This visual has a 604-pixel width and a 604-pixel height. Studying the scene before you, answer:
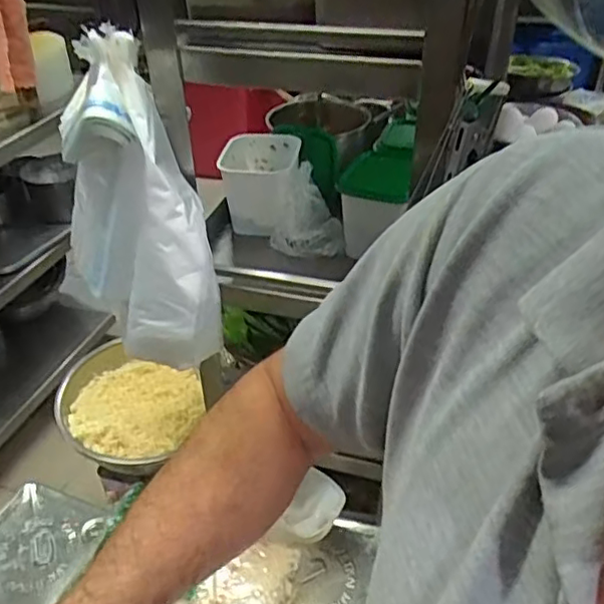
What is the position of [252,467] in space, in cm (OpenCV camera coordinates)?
(-2.9, 9.7, 36.8)

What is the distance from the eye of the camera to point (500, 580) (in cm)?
21.0

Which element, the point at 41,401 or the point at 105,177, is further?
the point at 41,401

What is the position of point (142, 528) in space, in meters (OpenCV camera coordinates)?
(-0.088, 0.125, 0.344)

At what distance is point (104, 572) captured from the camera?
32.8 centimetres

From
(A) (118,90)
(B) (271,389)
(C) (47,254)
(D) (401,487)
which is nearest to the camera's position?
(D) (401,487)

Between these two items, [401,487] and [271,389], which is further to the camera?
[271,389]

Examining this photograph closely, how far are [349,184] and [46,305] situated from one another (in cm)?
135.0

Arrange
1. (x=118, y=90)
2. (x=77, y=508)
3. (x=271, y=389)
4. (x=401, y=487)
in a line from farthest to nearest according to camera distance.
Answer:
(x=77, y=508) > (x=118, y=90) > (x=271, y=389) > (x=401, y=487)

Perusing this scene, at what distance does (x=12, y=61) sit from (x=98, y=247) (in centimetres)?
90.9

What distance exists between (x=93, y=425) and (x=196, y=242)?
60.3 centimetres

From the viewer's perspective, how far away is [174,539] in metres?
0.343

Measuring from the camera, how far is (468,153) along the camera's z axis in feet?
2.103

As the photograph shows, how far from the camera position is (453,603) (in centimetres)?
22.2

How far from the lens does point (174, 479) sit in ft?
1.196

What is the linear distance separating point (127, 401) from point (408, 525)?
43.84 inches

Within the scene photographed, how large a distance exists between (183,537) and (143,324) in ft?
1.544

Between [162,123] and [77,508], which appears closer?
[162,123]

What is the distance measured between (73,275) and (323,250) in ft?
4.568

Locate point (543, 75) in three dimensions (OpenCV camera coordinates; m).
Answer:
(0.478, -0.448, 1.258)

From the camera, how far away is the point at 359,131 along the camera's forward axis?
1040 millimetres

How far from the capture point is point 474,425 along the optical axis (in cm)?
23.8

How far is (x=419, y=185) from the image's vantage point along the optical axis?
0.677 m
